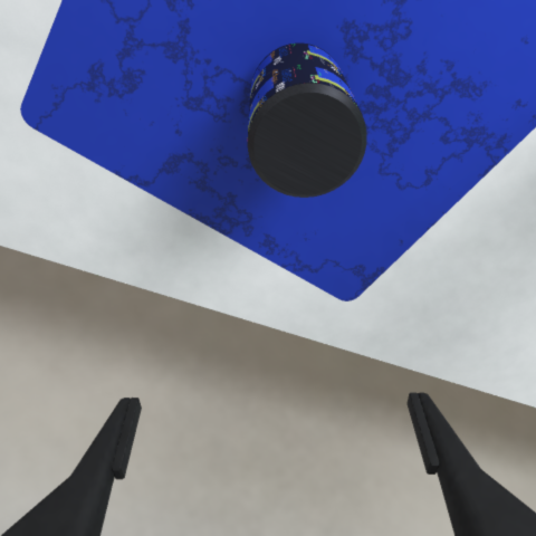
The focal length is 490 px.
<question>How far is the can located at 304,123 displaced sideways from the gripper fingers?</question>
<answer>right: 2 cm</answer>
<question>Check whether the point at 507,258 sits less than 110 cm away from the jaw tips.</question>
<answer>yes</answer>
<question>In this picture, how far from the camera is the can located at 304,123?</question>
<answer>29 cm</answer>
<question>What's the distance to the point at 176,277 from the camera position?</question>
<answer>50 cm</answer>
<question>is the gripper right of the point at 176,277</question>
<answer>yes</answer>
